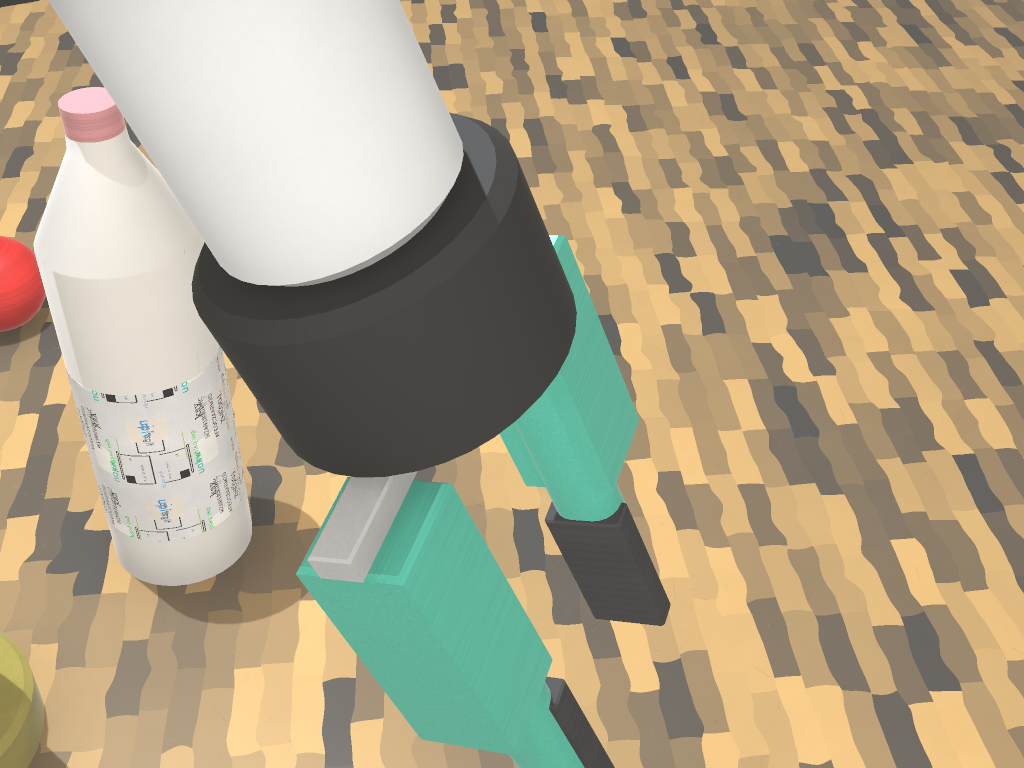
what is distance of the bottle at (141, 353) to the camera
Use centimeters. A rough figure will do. 68 cm
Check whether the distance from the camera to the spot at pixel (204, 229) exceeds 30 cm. No
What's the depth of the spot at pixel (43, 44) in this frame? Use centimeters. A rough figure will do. 143 cm
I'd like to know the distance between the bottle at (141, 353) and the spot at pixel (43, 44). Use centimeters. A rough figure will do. 90 cm
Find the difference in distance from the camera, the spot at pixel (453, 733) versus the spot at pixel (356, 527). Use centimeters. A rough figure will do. 4 cm
